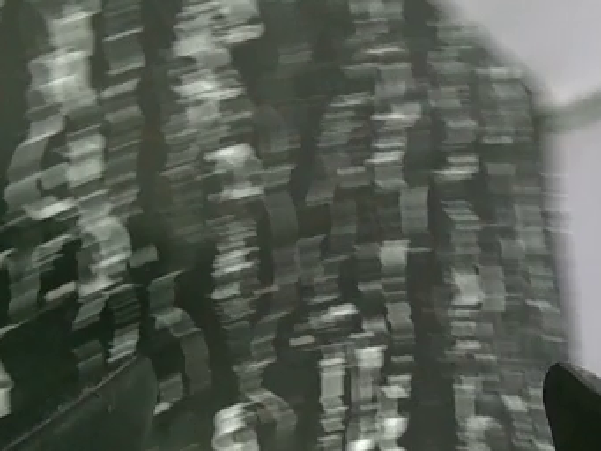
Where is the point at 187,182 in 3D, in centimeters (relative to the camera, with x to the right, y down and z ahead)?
(-7.6, -2.8, 47.9)

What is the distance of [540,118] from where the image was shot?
958mm

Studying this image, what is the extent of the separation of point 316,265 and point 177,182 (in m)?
0.14

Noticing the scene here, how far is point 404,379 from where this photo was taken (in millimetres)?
592

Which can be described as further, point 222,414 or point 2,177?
point 222,414

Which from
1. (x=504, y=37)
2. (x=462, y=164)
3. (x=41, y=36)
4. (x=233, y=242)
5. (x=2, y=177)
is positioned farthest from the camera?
(x=504, y=37)

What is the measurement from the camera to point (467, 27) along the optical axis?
0.86 meters

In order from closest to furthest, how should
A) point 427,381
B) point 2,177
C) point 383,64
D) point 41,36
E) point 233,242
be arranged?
point 2,177, point 41,36, point 233,242, point 427,381, point 383,64

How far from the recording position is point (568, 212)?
0.96 m

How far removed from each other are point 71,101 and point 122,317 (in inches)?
5.27

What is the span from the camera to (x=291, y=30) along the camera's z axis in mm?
605

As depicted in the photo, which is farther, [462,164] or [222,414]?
[462,164]

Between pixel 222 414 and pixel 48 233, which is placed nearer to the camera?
pixel 48 233

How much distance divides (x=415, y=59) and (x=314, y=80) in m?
0.18

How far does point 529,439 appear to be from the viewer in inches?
28.37

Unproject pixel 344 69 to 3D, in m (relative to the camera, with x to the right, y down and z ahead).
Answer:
(0.042, -0.143, 0.647)

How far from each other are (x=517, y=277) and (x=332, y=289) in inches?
13.02

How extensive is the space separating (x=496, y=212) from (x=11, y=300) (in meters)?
0.57

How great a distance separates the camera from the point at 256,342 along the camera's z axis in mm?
484

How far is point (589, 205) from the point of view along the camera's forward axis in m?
0.97

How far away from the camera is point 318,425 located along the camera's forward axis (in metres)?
0.50

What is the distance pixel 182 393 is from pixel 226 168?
0.548 feet

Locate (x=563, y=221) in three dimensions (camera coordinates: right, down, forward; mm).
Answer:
(366, -7, 935)
